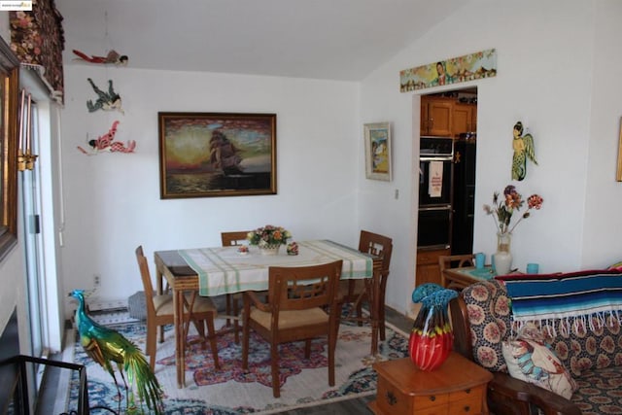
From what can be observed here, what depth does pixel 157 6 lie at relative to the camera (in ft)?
12.6

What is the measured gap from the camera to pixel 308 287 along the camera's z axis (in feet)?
11.7

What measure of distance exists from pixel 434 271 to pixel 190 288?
9.39ft

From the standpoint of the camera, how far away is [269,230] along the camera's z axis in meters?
4.01

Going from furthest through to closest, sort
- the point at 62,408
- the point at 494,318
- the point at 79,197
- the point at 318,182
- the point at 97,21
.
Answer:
the point at 318,182
the point at 79,197
the point at 97,21
the point at 62,408
the point at 494,318

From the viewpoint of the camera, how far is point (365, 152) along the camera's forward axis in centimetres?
570

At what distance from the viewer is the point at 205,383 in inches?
140

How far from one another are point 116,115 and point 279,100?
5.43 ft

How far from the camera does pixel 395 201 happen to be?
522 cm

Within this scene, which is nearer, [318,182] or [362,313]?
[362,313]

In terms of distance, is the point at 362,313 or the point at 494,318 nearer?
the point at 494,318

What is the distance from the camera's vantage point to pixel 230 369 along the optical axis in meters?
3.79

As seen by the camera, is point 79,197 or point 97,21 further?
point 79,197

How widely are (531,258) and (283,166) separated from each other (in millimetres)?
2789

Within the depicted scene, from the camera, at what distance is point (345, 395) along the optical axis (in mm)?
3408

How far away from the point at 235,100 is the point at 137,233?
1.67m

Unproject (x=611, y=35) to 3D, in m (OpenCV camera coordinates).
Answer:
(1.91, -1.09, 3.32)

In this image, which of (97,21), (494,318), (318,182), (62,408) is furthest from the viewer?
(318,182)

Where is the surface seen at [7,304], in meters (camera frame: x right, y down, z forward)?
(-1.16, 0.37, 2.01)

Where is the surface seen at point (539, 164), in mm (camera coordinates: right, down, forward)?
(1599, -299, 3664)

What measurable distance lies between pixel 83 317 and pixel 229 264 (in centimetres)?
141

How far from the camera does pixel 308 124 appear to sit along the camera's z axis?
18.8ft

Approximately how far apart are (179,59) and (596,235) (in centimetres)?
374
